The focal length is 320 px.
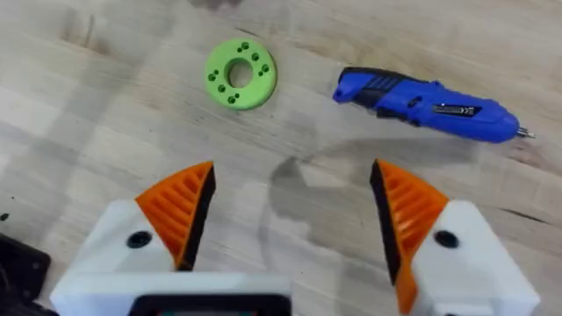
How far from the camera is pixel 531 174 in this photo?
38.0cm

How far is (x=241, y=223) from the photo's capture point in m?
0.419

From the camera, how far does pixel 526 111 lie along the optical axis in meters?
0.380

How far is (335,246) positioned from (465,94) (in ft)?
0.804

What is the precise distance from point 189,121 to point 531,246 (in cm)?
44.9

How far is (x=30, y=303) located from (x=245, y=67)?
43.7cm

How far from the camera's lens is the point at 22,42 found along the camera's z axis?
1.487 feet

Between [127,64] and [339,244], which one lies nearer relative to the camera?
[339,244]

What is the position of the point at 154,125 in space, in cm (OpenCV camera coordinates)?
(-17.5, -3.8, 43.2)

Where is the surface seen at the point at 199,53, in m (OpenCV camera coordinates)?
(-0.113, -0.133, 0.425)

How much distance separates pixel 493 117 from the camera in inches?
13.65

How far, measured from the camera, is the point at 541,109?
1.242ft

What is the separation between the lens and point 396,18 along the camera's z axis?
397mm

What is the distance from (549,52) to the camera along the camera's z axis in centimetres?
37.8

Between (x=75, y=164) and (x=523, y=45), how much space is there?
0.596m

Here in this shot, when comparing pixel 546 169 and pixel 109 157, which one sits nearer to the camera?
pixel 546 169

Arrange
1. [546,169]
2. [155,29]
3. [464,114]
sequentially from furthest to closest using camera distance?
[155,29] → [546,169] → [464,114]

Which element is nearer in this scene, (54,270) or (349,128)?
(349,128)

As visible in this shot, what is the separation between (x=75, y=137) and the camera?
0.446 m

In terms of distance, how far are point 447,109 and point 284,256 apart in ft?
0.854

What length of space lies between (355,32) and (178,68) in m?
0.234

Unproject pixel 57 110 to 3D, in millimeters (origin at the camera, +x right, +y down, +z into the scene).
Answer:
(-318, -61, 448)

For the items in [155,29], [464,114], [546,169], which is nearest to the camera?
[464,114]
